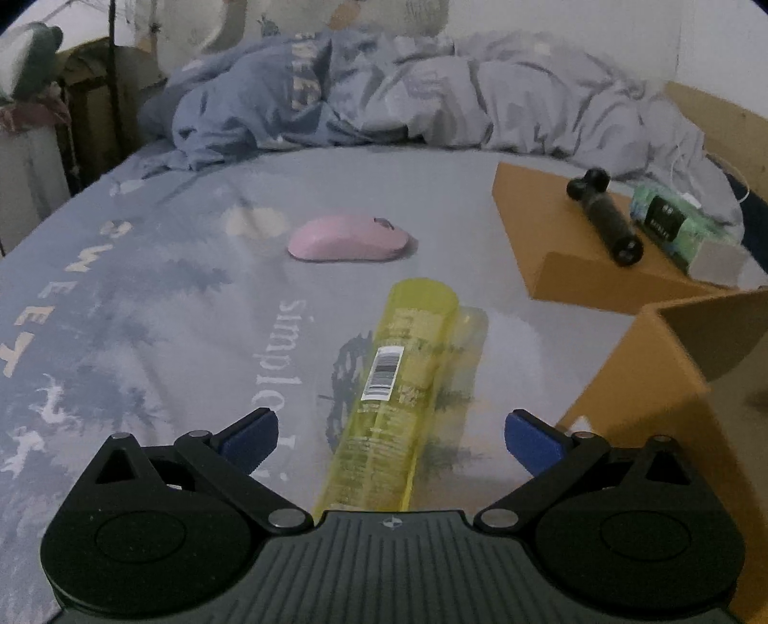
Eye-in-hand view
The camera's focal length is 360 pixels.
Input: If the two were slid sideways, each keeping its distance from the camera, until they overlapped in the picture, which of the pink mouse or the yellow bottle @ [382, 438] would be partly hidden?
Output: the pink mouse
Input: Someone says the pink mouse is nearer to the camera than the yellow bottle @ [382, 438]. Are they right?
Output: no
